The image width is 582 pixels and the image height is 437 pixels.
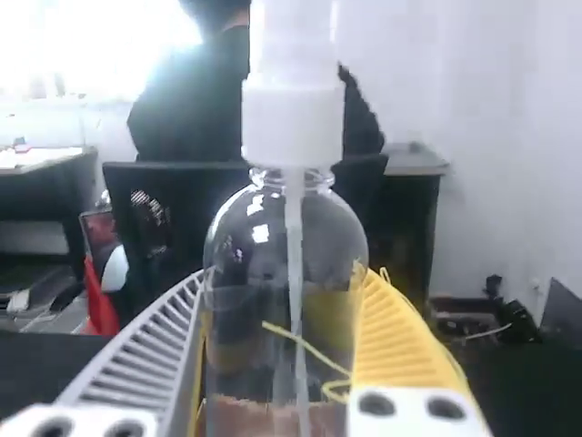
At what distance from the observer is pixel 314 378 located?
4.16 inches

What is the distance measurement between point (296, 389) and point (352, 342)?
1.9cm

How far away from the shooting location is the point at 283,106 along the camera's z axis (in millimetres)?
96

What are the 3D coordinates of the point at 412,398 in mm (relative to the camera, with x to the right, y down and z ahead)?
(22, 33, 76)

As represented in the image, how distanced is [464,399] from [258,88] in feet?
0.260

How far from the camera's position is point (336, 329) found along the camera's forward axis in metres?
0.104

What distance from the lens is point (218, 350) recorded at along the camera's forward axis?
0.110 m

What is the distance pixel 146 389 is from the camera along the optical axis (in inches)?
3.27

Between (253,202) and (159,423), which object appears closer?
(159,423)

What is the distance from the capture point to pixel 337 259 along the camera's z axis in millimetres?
102

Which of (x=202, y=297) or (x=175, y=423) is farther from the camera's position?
(x=202, y=297)

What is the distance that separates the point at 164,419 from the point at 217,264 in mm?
40

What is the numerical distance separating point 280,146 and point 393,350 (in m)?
0.055

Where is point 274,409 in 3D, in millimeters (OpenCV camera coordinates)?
(-4, 50, 108)

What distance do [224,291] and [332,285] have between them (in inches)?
1.10

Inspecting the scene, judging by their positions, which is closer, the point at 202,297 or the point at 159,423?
the point at 159,423

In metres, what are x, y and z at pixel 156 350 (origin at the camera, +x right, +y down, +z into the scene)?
(-0.030, 0.030, 0.092)

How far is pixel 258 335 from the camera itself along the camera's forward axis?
0.104 m

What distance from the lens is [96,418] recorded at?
72mm

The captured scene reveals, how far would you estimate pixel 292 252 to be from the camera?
0.099 meters
